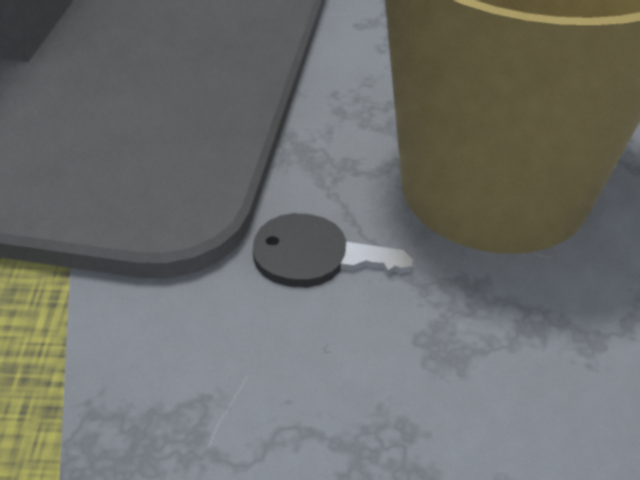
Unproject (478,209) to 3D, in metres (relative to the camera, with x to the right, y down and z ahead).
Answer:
(0.044, -0.008, 0.248)

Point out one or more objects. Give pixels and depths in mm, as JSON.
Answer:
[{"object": "key", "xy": [316, 252], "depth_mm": 255}]

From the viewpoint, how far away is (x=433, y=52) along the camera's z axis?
21.6 centimetres

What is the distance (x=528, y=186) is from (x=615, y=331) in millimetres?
46

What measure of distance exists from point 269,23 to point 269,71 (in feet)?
0.101

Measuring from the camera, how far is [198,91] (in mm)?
298

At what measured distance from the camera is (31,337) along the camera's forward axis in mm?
236

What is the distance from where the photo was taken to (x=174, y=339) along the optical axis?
0.774 feet

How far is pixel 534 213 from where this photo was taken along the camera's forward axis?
0.246 meters

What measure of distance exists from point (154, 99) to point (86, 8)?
6.5cm

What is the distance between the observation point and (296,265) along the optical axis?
0.251 meters

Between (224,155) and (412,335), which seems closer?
(412,335)

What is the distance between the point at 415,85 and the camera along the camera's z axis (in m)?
0.231

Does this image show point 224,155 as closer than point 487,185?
No

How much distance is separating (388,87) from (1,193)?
0.136m

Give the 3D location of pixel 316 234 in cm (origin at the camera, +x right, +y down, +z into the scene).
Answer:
(-0.1, -0.2, 26.0)

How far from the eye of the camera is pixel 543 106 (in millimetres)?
214

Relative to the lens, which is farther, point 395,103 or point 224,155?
point 224,155
